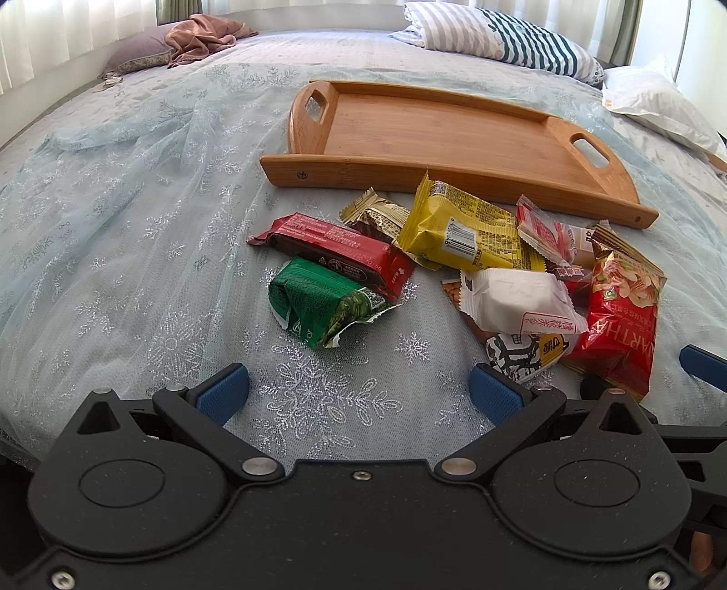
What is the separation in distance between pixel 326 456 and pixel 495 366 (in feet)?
0.274

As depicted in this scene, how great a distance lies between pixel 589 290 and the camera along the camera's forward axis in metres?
0.171

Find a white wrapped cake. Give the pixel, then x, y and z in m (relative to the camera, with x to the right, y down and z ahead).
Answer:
(518, 297), at (0.071, 0.006, 0.142)

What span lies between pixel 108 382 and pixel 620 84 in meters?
1.657

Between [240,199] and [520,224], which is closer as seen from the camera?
[520,224]

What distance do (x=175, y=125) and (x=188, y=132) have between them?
2.82 inches

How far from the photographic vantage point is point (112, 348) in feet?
0.467

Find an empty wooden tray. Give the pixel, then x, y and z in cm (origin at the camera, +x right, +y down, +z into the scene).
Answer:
(445, 132), at (9.0, -16.4, 33.0)

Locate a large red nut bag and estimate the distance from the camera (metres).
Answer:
(623, 312), 0.136 metres

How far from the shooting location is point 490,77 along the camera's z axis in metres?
0.696

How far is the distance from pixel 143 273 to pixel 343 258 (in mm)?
124

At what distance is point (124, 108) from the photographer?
41.7cm

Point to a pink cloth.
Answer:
(204,33)

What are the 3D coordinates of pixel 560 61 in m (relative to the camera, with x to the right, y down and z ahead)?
(0.820, -0.927, 0.992)

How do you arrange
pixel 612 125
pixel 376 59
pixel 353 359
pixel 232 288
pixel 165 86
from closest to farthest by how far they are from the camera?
pixel 353 359, pixel 232 288, pixel 612 125, pixel 165 86, pixel 376 59

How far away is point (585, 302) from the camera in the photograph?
17.4 centimetres

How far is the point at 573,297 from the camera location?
17.3 cm

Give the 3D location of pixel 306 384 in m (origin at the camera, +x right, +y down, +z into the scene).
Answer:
(-0.024, 0.043, 0.143)

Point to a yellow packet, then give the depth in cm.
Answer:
(468, 229), 19.3 cm

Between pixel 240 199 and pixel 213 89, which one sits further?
pixel 213 89

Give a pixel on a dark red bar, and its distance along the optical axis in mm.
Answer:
(336, 252), 180 mm

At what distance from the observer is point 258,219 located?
0.704 ft

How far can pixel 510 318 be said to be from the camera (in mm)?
142
